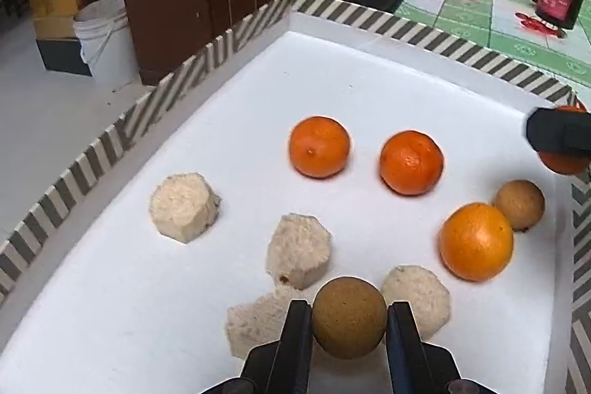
Input: need width of the small round brown fruit at column 350, row 312
In centimeters, please. A rough figure will do. Number only.
Output: 2
Input: Determine whether the bigger orange at column 477, row 244 is narrower than 8 cm.
Output: yes
Input: Which sits in front relative to the camera, the white tray or the small round brown fruit at column 350, row 312?
Output: small round brown fruit
